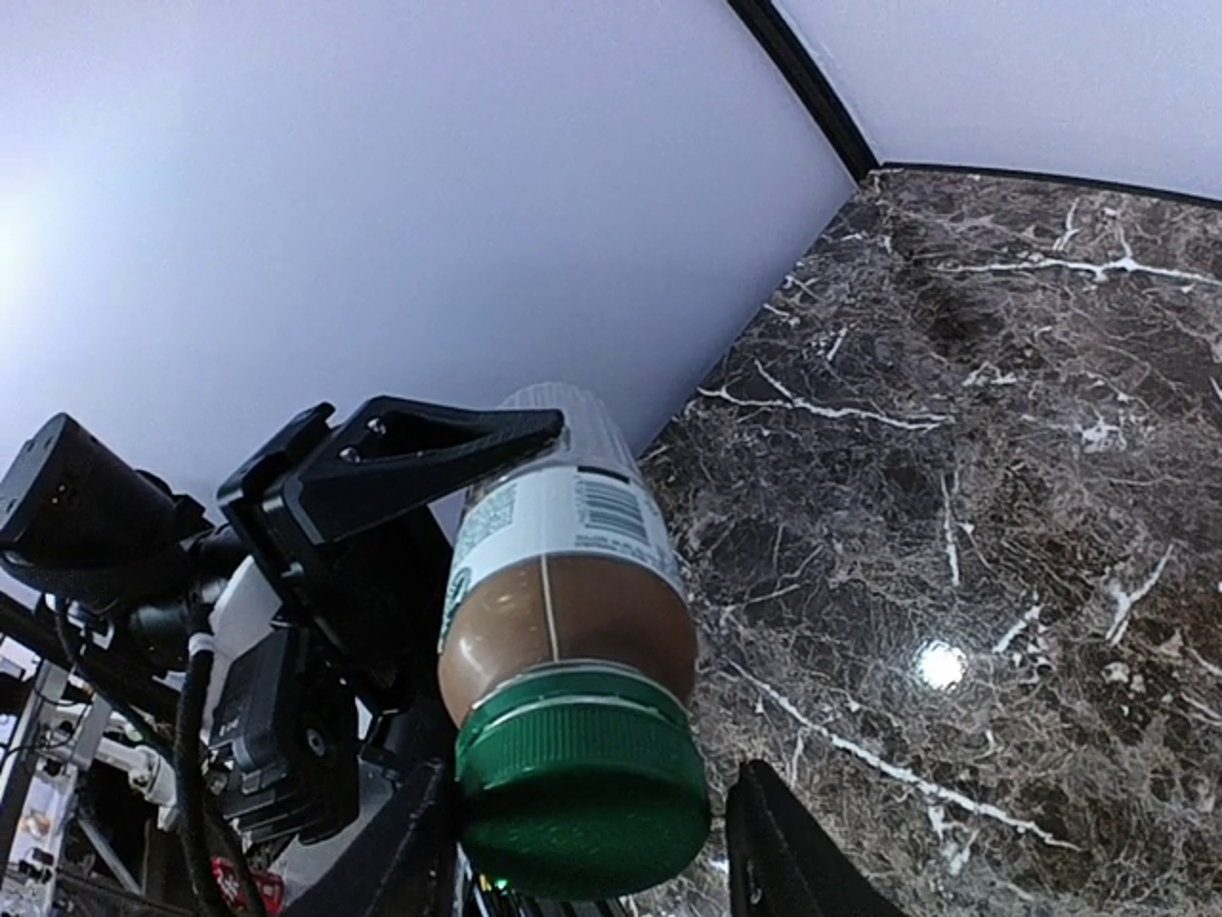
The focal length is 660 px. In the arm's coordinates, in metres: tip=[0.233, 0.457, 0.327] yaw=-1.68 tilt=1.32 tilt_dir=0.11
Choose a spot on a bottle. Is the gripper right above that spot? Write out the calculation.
Bottle: pixel (566, 667)
Where the gripper would land: (595, 792)
Offset right in the picture ~ 0.002 m
Offset up in the picture ~ 0.018 m
Picture right, in the arm's axes = (cos(yaw), sin(yaw)) = (cos(-1.68), sin(-1.68)) = (-0.109, -0.994)
Picture up, in the arm's axes = (-sin(yaw), cos(yaw)) = (0.994, -0.109)
Move = offset right * picture right + offset up * picture up = 0.002 * (-0.109, -0.994) + 0.018 * (0.994, -0.109) = (0.018, -0.004) m
New position = tip + move = (0.233, 0.457) + (0.018, -0.004) = (0.251, 0.453) m
Length of the move = sqrt(0.018**2 + (-0.004)**2) = 0.018 m
Lined up (within 0.02 m)? 0.018 < 0.02, so yes
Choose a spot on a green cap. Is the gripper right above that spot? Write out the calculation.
Green cap: pixel (579, 763)
Where the gripper would land: (595, 792)
Offset right in the picture ~ 0.009 m, after correcting for the viewing angle (in raw pixels, the point is left of the landing spot)
Offset up in the picture ~ 0.000 m
Picture right, in the arm's axes = (cos(yaw), sin(yaw)) = (cos(-1.68), sin(-1.68)) = (-0.109, -0.994)
Picture up, in the arm's axes = (-sin(yaw), cos(yaw)) = (0.994, -0.109)
Move = offset right * picture right + offset up * picture up = 0.009 * (-0.109, -0.994) + 0.000 * (0.994, -0.109) = (-0.001, -0.009) m
New position = tip + move = (0.233, 0.457) + (-0.001, -0.009) = (0.232, 0.448) m
Length of the move = sqrt((-0.001)**2 + (-0.009)**2) = 0.009 m
Lined up (within 0.02 m)? 0.009 < 0.02, so yes
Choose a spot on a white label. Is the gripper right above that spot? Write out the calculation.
White label: pixel (566, 511)
Where the gripper would land: (595, 792)
Offset right in the picture ~ -0.006 m
Offset up in the picture ~ 0.062 m
Picture right, in the arm's axes = (cos(yaw), sin(yaw)) = (cos(-1.68), sin(-1.68)) = (-0.109, -0.994)
Picture up, in the arm's axes = (-sin(yaw), cos(yaw)) = (0.994, -0.109)
Move = offset right * picture right + offset up * picture up = -0.006 * (-0.109, -0.994) + 0.062 * (0.994, -0.109) = (0.062, -0.001) m
New position = tip + move = (0.233, 0.457) + (0.062, -0.001) = (0.295, 0.456) m
Length of the move = sqrt(0.062**2 + (-0.001)**2) = 0.062 m
Lined up (within 0.02 m)? 0.062 >= 0.02, so no
